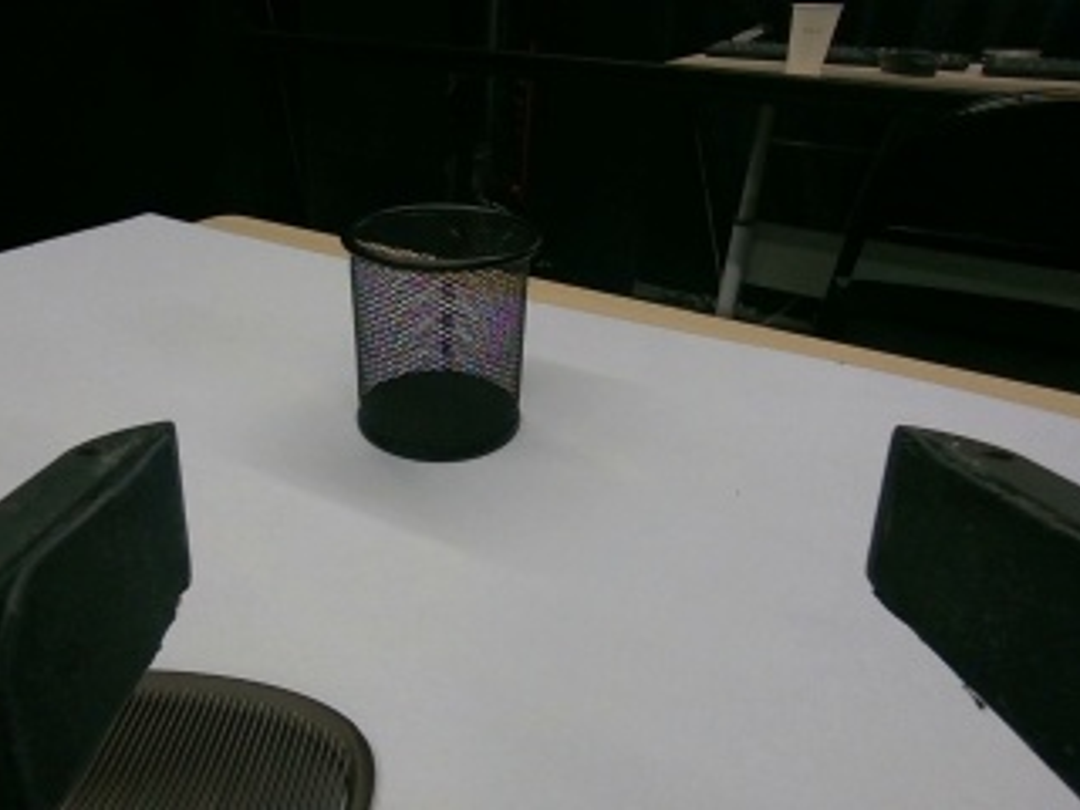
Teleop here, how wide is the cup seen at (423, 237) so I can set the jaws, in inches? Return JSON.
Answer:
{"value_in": 2.9}
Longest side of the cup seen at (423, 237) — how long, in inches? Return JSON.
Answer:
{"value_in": 5.0}
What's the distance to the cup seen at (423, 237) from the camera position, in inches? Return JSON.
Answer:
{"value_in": 14.2}
